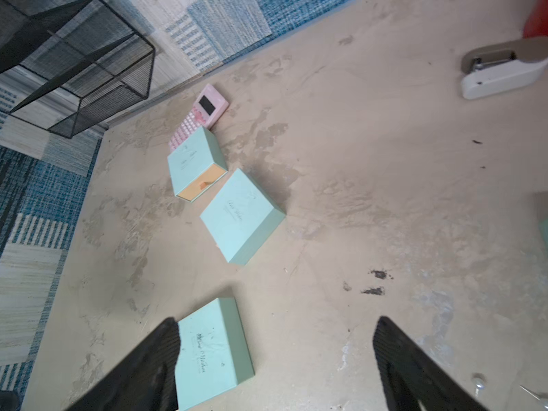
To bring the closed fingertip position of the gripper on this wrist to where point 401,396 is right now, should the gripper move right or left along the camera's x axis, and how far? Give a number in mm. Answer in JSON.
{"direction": "right", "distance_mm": 43}

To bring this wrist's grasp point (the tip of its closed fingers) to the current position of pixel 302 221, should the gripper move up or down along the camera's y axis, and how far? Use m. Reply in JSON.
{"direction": "up", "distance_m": 0.031}

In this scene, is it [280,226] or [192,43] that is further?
[192,43]

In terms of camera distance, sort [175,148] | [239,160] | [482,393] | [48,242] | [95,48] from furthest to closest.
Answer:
[48,242], [95,48], [175,148], [239,160], [482,393]

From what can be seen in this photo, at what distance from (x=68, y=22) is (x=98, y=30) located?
5.4 centimetres

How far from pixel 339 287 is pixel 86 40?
2.250 ft

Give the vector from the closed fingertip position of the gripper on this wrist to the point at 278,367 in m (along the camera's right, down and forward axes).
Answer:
(0.004, 0.128, 0.178)

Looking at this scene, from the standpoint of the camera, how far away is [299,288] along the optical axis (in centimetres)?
28.8

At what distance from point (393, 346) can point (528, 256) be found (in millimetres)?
214

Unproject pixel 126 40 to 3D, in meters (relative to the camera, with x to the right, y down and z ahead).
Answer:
(-0.318, -0.330, 0.494)

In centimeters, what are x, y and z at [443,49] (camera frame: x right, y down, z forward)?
(21.1, -18.1, 28.4)

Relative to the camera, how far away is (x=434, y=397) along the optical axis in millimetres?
62

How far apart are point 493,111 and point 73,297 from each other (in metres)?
0.812

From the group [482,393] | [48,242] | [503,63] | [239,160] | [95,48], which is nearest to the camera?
[482,393]

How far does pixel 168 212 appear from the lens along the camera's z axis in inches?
17.86

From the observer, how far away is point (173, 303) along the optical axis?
381mm

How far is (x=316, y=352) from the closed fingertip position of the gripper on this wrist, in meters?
0.198

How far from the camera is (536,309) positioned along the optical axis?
0.188m

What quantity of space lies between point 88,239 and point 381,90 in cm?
70.3

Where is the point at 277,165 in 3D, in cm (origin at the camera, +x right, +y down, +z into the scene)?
(0.6, -5.8, 35.7)

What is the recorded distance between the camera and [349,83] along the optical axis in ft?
1.103

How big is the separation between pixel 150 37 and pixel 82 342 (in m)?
0.611

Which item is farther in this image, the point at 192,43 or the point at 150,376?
the point at 192,43

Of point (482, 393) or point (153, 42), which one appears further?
point (153, 42)

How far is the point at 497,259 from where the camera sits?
208 mm

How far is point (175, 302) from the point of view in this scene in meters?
0.378

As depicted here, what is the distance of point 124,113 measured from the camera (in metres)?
0.673
